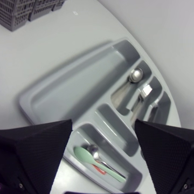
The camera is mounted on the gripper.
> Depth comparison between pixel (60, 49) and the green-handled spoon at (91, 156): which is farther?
Pixel (60, 49)
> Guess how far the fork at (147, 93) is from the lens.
377 mm
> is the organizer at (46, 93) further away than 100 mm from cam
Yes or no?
Yes
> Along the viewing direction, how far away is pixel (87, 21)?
369 mm
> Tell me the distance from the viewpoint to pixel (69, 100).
232 mm
